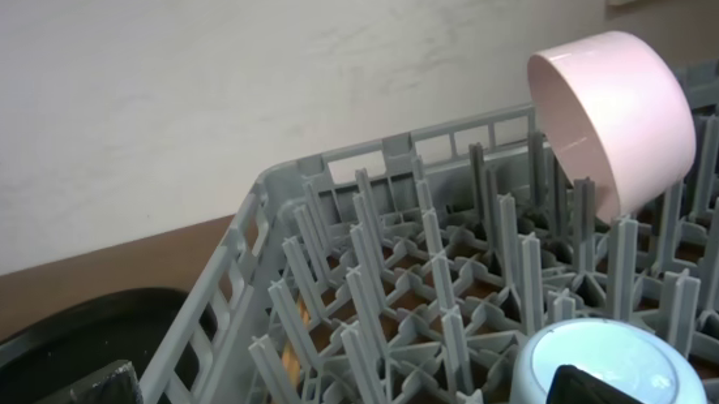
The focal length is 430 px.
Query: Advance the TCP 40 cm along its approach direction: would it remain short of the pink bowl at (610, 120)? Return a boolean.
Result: false
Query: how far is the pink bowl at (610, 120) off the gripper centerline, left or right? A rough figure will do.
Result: 6 in right, roughly.
